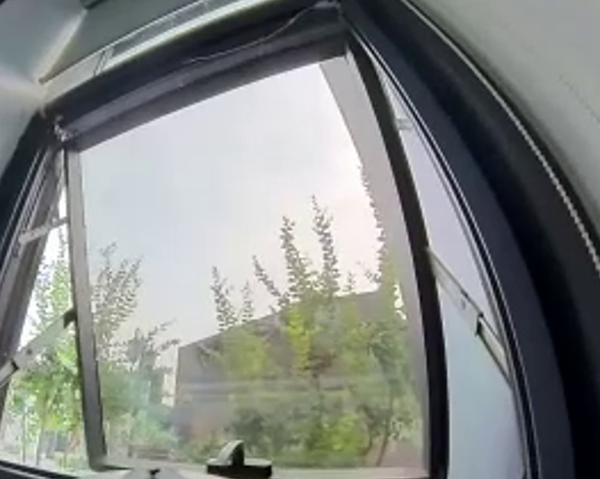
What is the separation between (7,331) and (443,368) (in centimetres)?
72.4

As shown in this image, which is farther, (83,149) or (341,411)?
(83,149)

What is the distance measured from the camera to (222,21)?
0.637m

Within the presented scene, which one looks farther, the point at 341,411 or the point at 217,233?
the point at 217,233

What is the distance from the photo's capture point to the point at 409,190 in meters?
0.593

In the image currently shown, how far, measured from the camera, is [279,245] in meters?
0.643

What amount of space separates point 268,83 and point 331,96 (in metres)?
0.131

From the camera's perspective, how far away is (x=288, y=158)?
0.679 m

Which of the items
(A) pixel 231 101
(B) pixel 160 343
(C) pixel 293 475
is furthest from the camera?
(A) pixel 231 101

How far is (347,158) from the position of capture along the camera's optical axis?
670 mm

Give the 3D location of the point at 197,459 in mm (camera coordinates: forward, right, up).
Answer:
(558, -166, -416)

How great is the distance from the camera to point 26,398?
0.439 m

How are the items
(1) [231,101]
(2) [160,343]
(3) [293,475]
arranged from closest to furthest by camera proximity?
(3) [293,475] < (2) [160,343] < (1) [231,101]

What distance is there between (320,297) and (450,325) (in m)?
0.211

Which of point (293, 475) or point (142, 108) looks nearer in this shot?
point (293, 475)

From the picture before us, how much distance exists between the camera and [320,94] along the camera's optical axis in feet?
2.310

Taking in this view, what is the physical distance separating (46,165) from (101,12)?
656 millimetres

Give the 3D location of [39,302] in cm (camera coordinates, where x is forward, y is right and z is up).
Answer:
(53.8, -49.7, -11.2)

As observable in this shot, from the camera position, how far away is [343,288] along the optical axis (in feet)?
2.036

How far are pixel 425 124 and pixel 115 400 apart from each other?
0.712m

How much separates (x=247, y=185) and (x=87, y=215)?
37.7cm

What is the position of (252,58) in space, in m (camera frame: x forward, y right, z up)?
(0.675, -0.073, 0.358)

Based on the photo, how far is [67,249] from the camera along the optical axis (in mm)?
641
